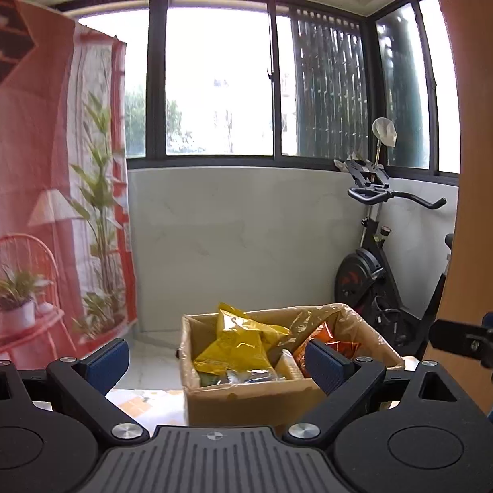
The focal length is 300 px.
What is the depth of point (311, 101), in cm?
168.4
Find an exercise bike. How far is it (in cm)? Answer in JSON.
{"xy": [365, 281], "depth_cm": 143.5}
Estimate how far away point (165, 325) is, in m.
1.83
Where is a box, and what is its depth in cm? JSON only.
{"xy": [277, 403], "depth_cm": 31.4}
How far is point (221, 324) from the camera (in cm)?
46.4
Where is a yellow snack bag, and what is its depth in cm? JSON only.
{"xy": [237, 350], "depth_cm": 42.2}
